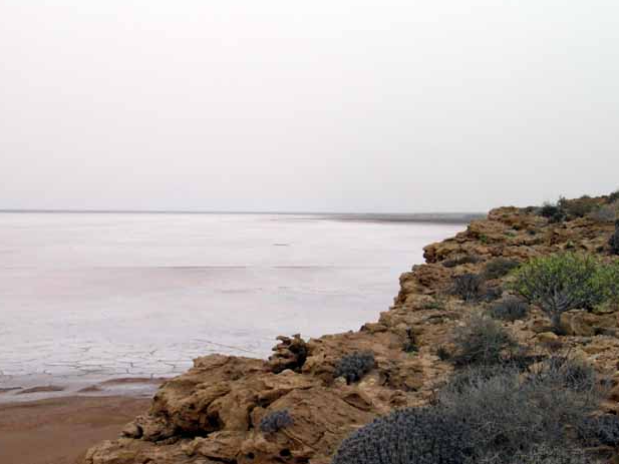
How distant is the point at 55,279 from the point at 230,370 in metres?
21.0

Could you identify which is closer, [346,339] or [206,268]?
[346,339]

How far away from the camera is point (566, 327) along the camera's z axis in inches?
334

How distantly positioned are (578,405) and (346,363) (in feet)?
9.77

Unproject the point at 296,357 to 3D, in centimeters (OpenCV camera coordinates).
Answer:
(-17, 162, 775)

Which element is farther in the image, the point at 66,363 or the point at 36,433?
the point at 66,363

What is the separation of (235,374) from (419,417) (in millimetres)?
3388

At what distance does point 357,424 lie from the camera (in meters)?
5.90

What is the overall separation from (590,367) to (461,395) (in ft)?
5.13

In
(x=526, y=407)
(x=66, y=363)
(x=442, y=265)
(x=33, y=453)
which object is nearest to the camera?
(x=526, y=407)

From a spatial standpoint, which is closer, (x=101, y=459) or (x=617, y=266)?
(x=101, y=459)

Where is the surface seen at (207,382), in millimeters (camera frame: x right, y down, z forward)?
(-1274, 1875, 7417)

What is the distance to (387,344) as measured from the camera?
8.45 metres

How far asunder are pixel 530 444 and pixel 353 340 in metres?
4.12

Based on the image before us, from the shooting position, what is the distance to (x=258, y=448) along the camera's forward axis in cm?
560

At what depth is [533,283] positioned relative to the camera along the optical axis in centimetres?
905

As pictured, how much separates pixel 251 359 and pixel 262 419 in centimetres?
215

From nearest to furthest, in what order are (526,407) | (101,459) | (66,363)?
(526,407) → (101,459) → (66,363)

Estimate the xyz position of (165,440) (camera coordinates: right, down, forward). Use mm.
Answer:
(-1686, 2437, 6905)

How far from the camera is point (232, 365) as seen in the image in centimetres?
783

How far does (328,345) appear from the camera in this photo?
7893mm

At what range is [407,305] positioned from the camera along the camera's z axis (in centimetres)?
1115

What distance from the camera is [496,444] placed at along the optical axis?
4.64m
